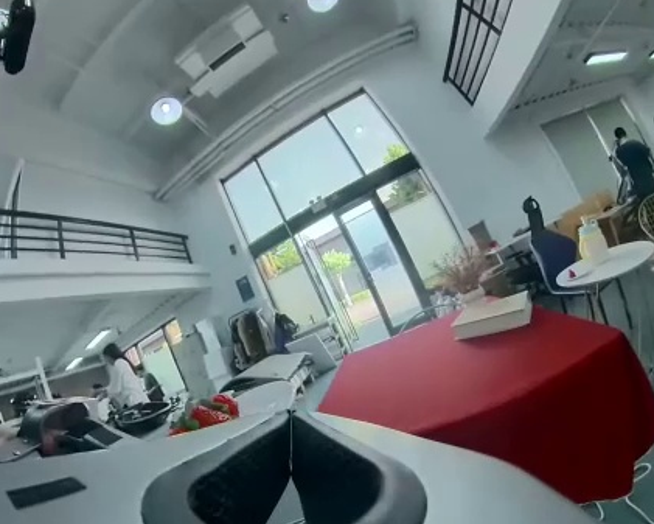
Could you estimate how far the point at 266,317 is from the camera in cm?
389.6

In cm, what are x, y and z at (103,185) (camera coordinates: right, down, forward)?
(-394.6, -157.1, 311.3)

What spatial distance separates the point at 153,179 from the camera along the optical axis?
4.25 meters

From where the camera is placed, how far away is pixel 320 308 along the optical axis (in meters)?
4.16

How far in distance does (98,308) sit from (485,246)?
5.99m

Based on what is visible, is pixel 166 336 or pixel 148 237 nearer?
pixel 148 237

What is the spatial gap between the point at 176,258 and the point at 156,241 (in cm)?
52.8

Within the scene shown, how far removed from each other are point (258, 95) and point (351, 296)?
4.33m

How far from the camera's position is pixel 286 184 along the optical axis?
178.25 inches

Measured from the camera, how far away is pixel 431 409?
38.8 cm

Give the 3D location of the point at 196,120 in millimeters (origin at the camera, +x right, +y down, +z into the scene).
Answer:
(-2331, -2755, 3760)

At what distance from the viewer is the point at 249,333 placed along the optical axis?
3694mm

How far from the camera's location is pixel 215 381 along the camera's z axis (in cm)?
368.2

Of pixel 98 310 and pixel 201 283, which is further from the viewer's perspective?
pixel 201 283

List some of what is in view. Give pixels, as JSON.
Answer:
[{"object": "table", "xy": [511, 373]}]

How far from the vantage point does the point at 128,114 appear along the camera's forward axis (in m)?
3.25

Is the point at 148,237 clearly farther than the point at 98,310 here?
Yes

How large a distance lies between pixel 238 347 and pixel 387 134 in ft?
15.55
